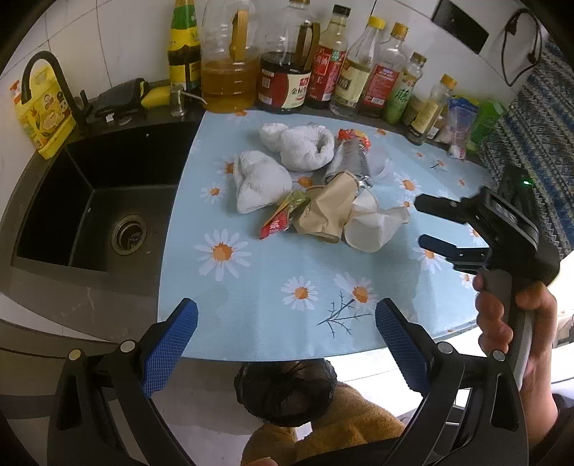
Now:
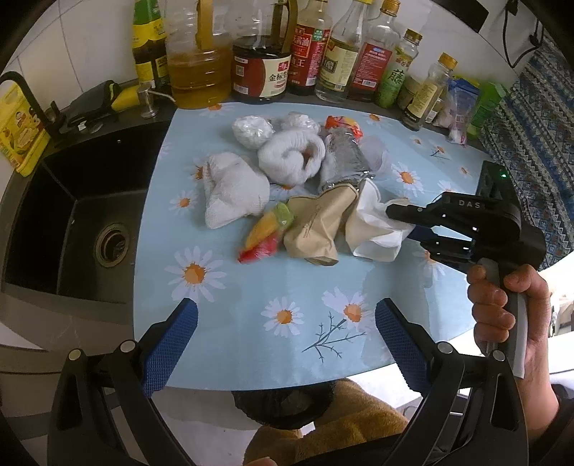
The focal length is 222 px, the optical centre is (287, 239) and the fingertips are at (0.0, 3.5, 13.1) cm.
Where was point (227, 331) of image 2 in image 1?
[249, 304]
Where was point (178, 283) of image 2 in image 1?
[206, 259]
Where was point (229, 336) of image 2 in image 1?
[250, 308]
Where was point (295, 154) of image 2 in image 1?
[311, 144]
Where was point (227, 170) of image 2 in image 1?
[257, 165]
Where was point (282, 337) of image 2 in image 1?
[299, 311]
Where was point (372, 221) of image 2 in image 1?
[380, 217]
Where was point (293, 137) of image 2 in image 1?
[310, 131]
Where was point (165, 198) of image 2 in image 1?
[196, 187]
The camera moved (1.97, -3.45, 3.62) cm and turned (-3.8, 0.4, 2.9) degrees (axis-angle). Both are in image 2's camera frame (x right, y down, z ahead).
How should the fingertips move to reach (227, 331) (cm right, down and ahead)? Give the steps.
Same point in image 1: (249, 304)
Lens distortion: too large to triangulate
Depth by eye ≈ 20.1 cm
Right of the camera ≈ -6.0 cm
Down from the camera ≈ 9.2 cm
From the fingertips = (right, down, depth) - fingertips = (-6.0, 9.2, 20.1) - (0.0, 3.5, 13.1) = (-6.0, 5.7, 7.0) cm
Would closing now pinch that exact spot? no
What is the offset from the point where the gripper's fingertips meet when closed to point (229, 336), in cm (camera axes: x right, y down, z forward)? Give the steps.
Same point in image 1: (250, 308)
Lens distortion: too large to triangulate
Depth by eye ≈ 20.0 cm
Right of the camera ≈ -5.8 cm
Down from the camera ≈ 9.6 cm
From the fingertips = (right, down, depth) - fingertips = (-5.8, 9.6, 20.0) - (0.0, 3.5, 13.1) = (-5.8, 6.1, 6.9) cm
Would closing now pinch that exact spot? no
